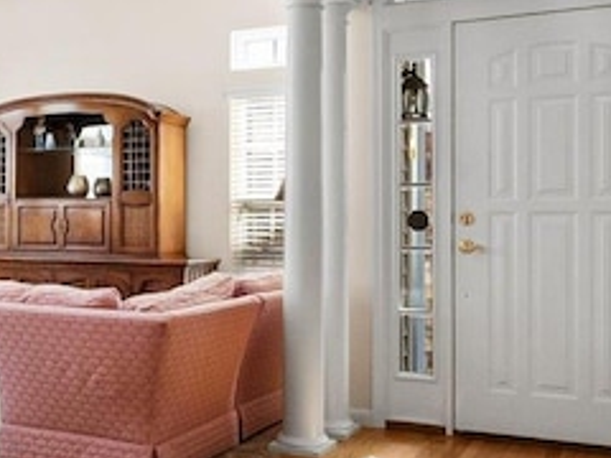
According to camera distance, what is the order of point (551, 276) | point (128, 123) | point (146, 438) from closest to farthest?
point (146, 438), point (551, 276), point (128, 123)

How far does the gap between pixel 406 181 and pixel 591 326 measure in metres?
1.14

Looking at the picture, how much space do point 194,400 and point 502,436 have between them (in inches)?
64.8

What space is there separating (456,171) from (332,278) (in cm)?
82

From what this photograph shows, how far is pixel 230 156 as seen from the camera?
6.45 meters

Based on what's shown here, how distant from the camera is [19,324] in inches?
145

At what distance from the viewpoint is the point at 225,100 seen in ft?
21.2

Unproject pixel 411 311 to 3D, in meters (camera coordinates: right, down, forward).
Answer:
(0.53, 0.43, 4.82)

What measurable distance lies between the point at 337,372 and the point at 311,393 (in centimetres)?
36

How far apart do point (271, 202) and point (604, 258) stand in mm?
2550

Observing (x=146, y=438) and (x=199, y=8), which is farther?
(x=199, y=8)

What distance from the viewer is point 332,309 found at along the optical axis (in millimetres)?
4671

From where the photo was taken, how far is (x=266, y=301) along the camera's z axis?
458cm

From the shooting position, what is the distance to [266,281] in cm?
484

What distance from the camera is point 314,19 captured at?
4.41m

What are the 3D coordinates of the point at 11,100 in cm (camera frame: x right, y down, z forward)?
(-236, -103, 701)

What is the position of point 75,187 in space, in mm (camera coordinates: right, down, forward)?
(-1742, -316, 6644)

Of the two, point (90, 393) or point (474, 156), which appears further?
point (474, 156)

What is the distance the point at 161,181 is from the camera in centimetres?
628

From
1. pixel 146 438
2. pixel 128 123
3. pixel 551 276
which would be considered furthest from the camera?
pixel 128 123

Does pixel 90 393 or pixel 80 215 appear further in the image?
pixel 80 215

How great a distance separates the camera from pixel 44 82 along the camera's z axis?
7.06 meters

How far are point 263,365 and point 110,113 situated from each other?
2488 mm
